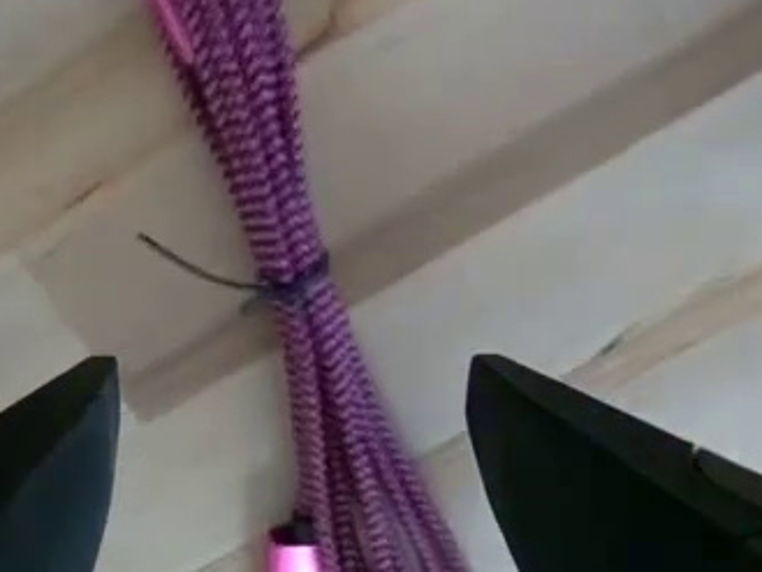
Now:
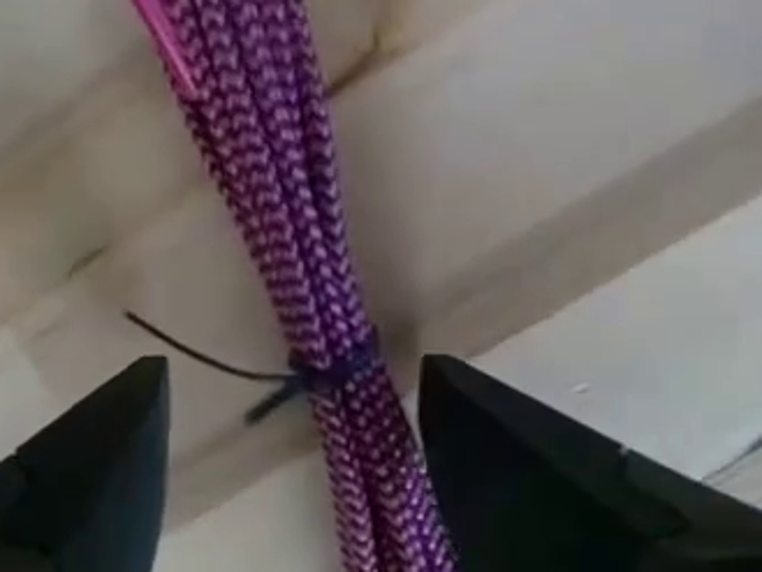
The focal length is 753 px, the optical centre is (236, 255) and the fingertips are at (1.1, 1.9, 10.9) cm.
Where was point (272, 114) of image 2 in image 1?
[254, 78]
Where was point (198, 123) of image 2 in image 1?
[190, 82]
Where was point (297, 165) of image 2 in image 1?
[272, 119]
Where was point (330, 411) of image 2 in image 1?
[290, 315]
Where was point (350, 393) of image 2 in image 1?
[308, 300]
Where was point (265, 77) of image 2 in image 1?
[249, 48]
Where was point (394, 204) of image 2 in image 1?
[343, 151]
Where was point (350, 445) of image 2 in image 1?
[308, 347]
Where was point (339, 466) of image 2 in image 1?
[297, 366]
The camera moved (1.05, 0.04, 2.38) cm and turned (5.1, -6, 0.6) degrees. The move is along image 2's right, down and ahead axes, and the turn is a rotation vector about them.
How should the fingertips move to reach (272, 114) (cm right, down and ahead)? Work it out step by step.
In image 1: (254, 78)
Lens distortion: small
Corrected for the turn = (254, 78) rotated by (-5.1, 6, -0.6) degrees = (331, 146)
Parallax in x = 331 − 272 = 59 px
Pixels from centre = 331 − 236 = 95 px
Depth = (focal length × move right − pixels from centre × move ahead) ÷ parallax = (753 × 1.05 − 95 × 2.38) ÷ 59 = (790.65 − 226.1) ÷ 59 = 564.55 ÷ 59 = 9.6 cm
Right of the camera = (x − centre x) × depth ÷ focal length = (272 − 236) × 9.6 ÷ 753 = 0.5 cm
Down from the camera = (y − centre y) × depth ÷ focal length = (114 − 255) × 9.6 ÷ 753 = -1.8 cm
From the fingertips = (right, down, depth) − fingertips = (0.5, -1.8, 9.6) − (1.1, 1.9, 10.9) = (-0.6, -3.7, -1.3) cm
Would the fingertips close on that exact spot? no
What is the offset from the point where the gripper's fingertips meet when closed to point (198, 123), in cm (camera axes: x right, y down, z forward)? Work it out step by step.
In image 1: (190, 82)
Lens distortion: small
Corrected for the turn = (190, 82) rotated by (-5.1, 6, -0.6) degrees = (268, 152)
Parallax in x = 268 − 198 = 70 px
Pixels from centre = 268 − 236 = 32 px
Depth = (focal length × move right − pixels from centre × move ahead) ÷ parallax = (753 × 1.05 − 32 × 2.38) ÷ 70 = (790.65 − 76.16) ÷ 70 = 714.49 ÷ 70 = 10.2 cm
Right of the camera = (x − centre x) × depth ÷ focal length = (198 − 236) × 10.2 ÷ 753 = -0.5 cm
Down from the camera = (y − centre y) × depth ÷ focal length = (123 − 255) × 10.2 ÷ 753 = -1.8 cm
From the fingertips = (right, down, depth) − fingertips = (-0.5, -1.8, 10.2) − (1.1, 1.9, 10.9) = (-1.6, -3.7, -0.7) cm
Would the fingertips close on that exact spot? no
